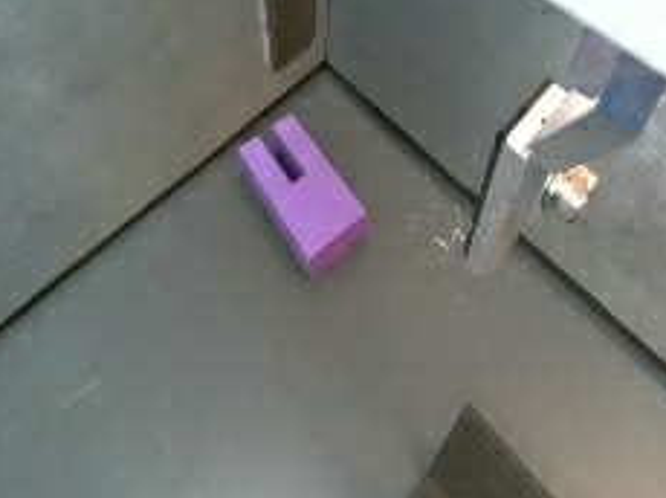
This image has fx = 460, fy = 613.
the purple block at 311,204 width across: 0.053 metres
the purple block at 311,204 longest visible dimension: 0.112 metres
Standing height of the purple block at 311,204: 0.020 metres
